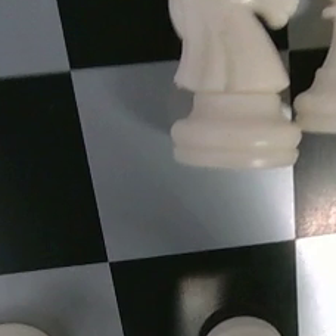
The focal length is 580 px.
**Question:** What's the camera depth reading for the spot at pixel 83,264 (mm)? A rough figure will do.
**Answer:** 97 mm

**Question:** What's the camera depth reading for the spot at pixel 242,285 (mm)? A rough figure will do.
**Answer:** 99 mm

**Question:** What's the camera depth reading for the knight @ 228,44 (mm)? A rough figure will do.
**Answer:** 76 mm

**Question:** What's the camera depth reading for the spot at pixel 335,152 (mm)? A rough figure will do.
**Answer:** 91 mm

**Question:** What's the camera depth reading for the spot at pixel 164,140 (mm)? A rough figure will do.
**Answer:** 90 mm

**Question:** What's the camera depth reading for the spot at pixel 89,59 (mm)? A rough figure will do.
**Answer:** 86 mm

**Question:** What's the z-distance of the spot at pixel 180,131 from the camera (mm)? A rough figure will do.
**Answer:** 77 mm

**Question:** Estimate the camera's range to the spot at pixel 68,6. I need it in mm. A rough figure will do.
**Answer:** 83 mm

